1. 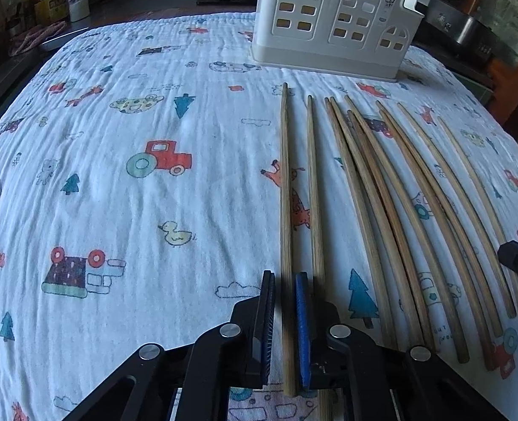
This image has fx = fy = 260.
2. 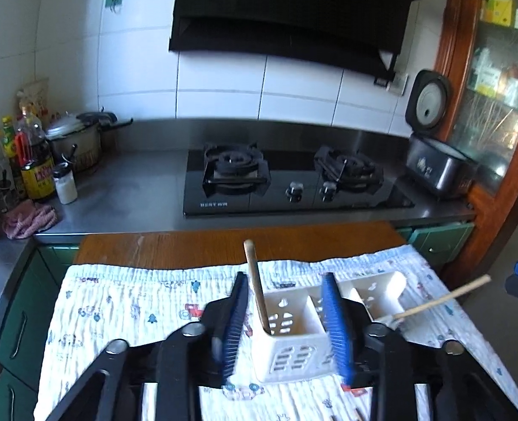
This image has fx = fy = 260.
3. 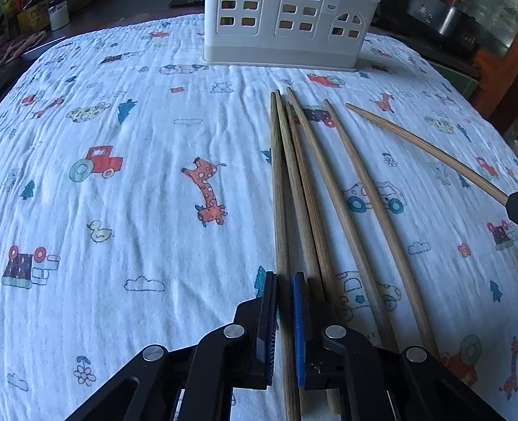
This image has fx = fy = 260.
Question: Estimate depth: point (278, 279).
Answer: 5.1 inches.

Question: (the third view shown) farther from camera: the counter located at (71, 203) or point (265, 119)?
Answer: Point (265, 119).

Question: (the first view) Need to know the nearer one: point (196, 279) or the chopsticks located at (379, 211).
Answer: Point (196, 279).

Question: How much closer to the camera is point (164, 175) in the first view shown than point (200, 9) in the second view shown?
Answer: 19.5 inches.

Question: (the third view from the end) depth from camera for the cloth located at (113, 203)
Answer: 5.6 inches.

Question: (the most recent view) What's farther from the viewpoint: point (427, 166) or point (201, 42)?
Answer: Point (201, 42).

